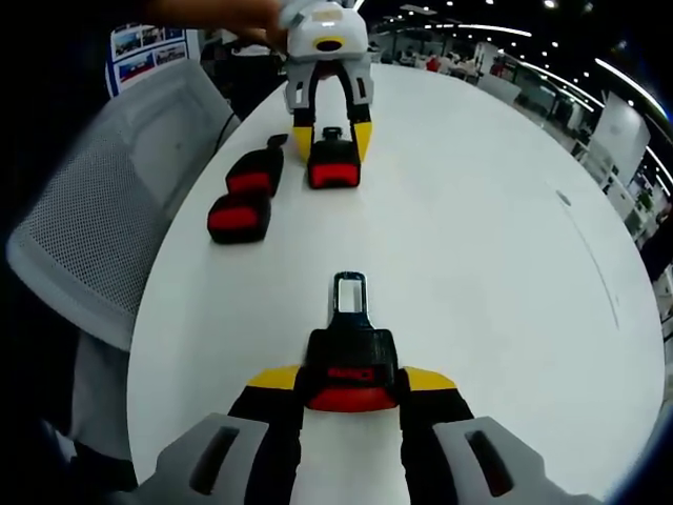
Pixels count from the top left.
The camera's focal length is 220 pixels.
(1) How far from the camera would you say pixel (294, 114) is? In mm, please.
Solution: 205 mm
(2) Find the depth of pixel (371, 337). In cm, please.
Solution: 11.9 cm
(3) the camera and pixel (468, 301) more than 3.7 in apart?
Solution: yes
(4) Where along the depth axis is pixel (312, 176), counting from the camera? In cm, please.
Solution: 20.9 cm
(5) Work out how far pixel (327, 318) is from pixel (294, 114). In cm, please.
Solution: 21.4 cm
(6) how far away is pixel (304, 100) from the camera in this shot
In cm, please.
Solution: 19.8 cm
